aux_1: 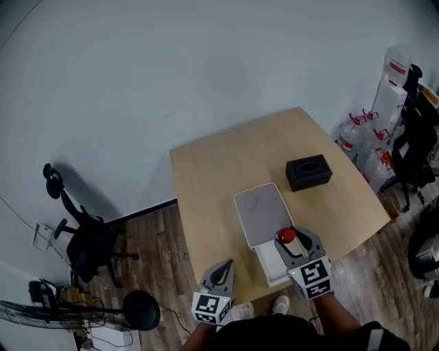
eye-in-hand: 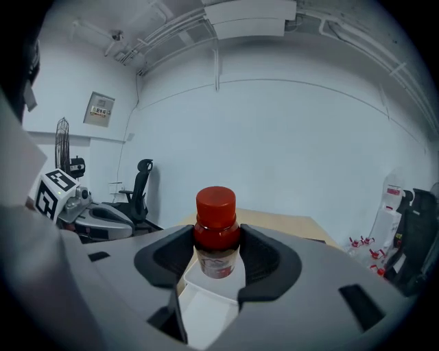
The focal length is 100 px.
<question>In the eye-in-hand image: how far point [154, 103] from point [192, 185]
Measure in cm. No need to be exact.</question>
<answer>154</answer>
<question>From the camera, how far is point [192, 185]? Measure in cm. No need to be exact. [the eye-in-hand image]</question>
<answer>116</answer>
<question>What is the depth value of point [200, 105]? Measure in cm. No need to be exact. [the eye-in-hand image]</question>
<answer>109</answer>
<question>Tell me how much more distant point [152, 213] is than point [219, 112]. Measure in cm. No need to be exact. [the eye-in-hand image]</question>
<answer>46</answer>
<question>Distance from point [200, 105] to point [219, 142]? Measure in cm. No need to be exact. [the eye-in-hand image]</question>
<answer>53</answer>
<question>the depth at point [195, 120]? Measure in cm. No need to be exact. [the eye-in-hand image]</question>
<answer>111</answer>
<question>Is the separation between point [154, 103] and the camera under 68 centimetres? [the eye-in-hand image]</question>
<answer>no</answer>
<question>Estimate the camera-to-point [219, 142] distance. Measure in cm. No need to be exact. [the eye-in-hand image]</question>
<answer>103</answer>
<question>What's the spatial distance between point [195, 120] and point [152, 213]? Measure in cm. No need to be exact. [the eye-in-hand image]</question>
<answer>156</answer>
